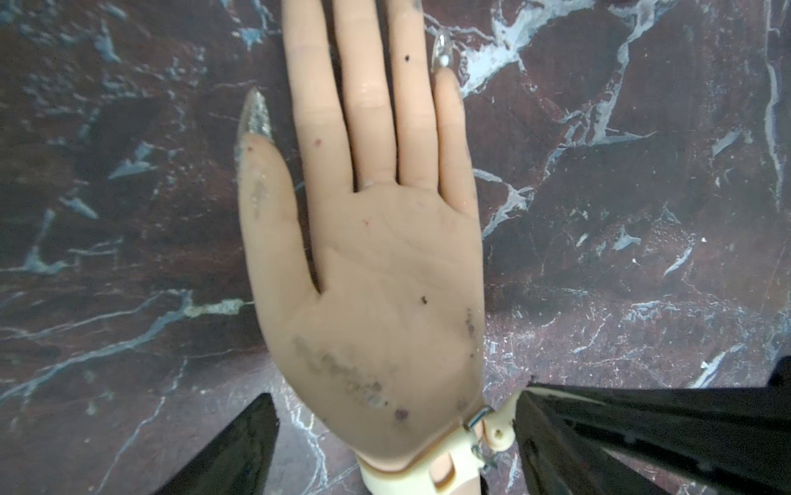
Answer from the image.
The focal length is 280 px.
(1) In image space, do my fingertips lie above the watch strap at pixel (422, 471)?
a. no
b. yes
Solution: b
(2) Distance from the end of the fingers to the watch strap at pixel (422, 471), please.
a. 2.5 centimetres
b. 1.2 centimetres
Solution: a
